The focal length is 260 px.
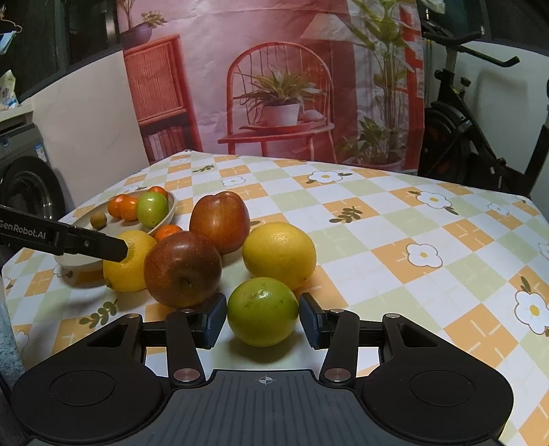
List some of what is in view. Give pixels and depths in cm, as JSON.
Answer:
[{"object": "checkered floral cloth", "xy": [412, 240], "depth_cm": 24.2}]

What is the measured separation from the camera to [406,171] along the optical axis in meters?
1.11

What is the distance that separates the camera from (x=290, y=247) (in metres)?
0.18

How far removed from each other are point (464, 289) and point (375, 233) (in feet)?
0.38

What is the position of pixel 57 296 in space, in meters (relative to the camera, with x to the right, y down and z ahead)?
(-0.251, 0.069, 0.233)

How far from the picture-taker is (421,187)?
34.3 cm

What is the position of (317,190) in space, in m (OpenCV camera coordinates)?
(0.079, -0.072, 0.364)

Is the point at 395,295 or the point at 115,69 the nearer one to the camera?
the point at 395,295

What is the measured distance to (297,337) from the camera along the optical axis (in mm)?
172

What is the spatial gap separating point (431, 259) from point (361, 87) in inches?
36.94

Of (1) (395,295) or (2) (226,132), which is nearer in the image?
(1) (395,295)

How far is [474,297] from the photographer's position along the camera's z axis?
0.16 m

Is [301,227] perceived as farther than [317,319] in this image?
Yes

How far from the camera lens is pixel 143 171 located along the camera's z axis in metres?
0.59

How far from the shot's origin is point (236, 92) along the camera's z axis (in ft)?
2.62

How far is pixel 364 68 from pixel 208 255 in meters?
1.04

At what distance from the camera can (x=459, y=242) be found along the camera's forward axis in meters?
0.23

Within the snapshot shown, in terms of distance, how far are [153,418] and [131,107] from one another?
1.29 metres
